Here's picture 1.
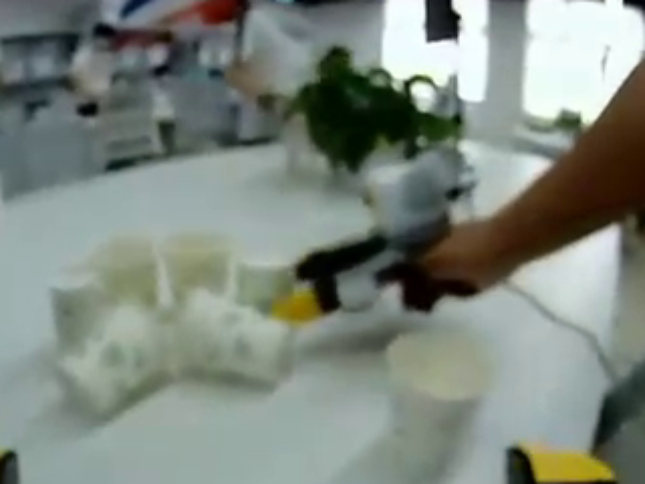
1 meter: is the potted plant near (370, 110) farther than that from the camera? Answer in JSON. {"answer": false}
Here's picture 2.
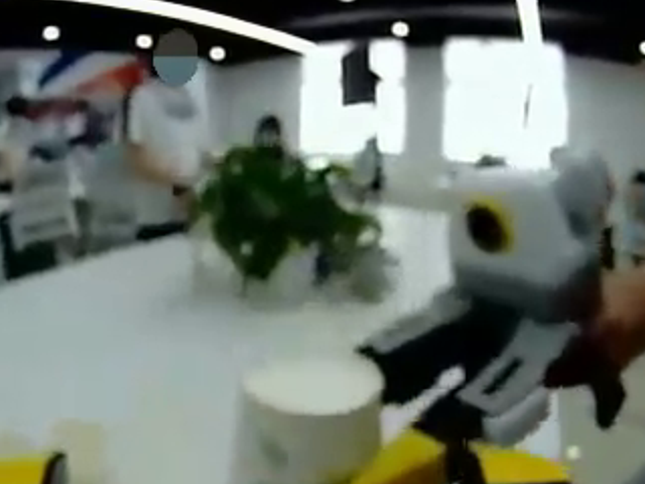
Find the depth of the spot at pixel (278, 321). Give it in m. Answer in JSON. {"answer_m": 0.78}
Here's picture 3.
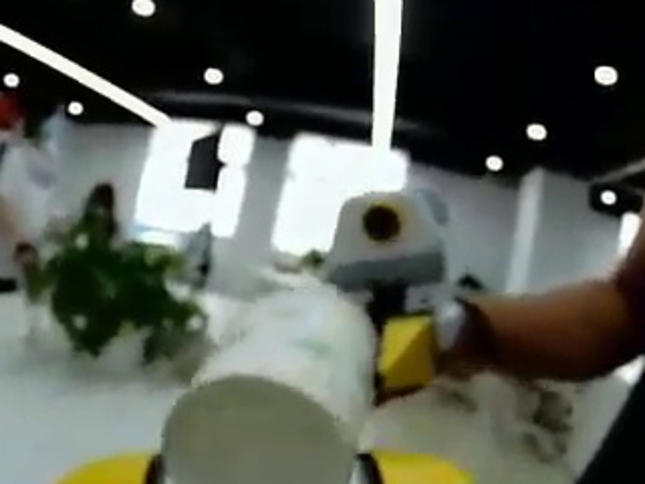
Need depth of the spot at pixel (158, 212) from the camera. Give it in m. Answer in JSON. {"answer_m": 5.18}
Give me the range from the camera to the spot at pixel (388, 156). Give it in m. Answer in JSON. {"answer_m": 5.39}
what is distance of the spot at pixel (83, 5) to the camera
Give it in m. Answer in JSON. {"answer_m": 3.00}
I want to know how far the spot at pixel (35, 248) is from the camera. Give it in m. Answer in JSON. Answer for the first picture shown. {"answer_m": 0.59}
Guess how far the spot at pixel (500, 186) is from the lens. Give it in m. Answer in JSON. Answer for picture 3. {"answer_m": 5.18}
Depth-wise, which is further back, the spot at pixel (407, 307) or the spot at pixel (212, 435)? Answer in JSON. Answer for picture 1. {"answer": "spot at pixel (407, 307)"}
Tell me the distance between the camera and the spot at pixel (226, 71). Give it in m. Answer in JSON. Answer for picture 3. {"answer_m": 4.40}
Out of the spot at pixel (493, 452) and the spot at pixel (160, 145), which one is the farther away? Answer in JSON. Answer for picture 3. {"answer": "spot at pixel (160, 145)"}
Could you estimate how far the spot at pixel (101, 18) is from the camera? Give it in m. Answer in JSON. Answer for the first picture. {"answer_m": 4.13}
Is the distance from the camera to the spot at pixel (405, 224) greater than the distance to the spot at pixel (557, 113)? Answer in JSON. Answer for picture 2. {"answer": false}
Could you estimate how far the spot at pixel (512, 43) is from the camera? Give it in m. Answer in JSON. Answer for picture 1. {"answer_m": 4.46}
